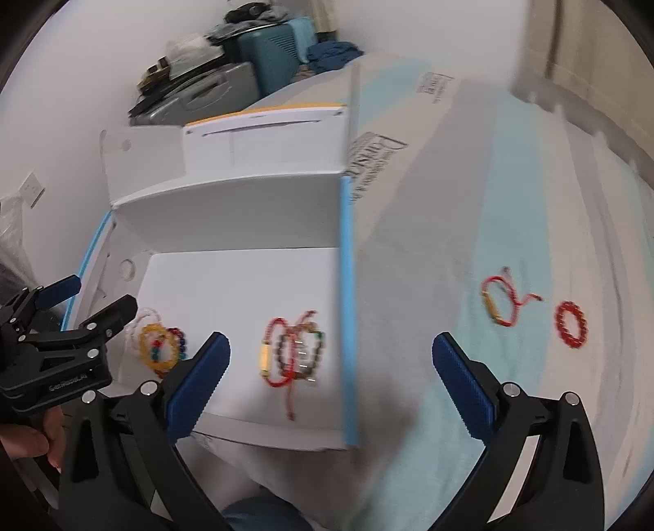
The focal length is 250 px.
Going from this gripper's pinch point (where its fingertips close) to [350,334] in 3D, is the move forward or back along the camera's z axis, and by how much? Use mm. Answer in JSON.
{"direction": "forward", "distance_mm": 25}

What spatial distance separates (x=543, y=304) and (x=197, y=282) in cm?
49.0

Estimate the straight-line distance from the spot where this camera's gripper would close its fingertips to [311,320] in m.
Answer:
0.15

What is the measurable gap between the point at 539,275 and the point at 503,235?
0.288 feet

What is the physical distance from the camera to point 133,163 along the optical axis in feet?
0.93

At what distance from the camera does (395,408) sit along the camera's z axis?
224 millimetres

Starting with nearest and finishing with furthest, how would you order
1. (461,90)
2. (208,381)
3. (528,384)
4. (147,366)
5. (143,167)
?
(208,381) → (528,384) → (147,366) → (143,167) → (461,90)

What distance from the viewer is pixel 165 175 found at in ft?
1.24

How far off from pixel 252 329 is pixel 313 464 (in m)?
0.17

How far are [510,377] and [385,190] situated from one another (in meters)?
0.33

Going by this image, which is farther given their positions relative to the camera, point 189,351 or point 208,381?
point 189,351

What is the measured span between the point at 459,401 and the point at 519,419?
3.1 cm

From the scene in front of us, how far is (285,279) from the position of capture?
12.24 inches

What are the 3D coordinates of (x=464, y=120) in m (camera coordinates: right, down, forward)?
(0.365, -0.408, 0.550)

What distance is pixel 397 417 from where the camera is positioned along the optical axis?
0.717 ft

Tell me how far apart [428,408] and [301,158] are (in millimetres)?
444

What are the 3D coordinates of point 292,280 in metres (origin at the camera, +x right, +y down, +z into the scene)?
(-0.051, 0.018, 0.309)

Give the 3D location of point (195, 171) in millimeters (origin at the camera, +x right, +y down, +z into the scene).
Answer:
(-291, -200, 449)

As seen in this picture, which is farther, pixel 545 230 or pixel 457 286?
pixel 545 230

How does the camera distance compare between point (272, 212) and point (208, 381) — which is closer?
point (208, 381)

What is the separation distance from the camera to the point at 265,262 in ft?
1.07

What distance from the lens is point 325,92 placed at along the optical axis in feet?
2.19

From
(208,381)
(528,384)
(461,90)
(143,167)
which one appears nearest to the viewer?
(208,381)

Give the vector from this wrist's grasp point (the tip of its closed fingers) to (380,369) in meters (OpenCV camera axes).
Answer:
(0.048, 0.072, 0.118)

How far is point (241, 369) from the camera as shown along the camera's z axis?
253mm

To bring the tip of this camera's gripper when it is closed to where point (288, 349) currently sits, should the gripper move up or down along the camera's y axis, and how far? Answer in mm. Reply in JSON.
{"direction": "down", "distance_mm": 55}

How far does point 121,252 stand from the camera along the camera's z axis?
27.5 centimetres
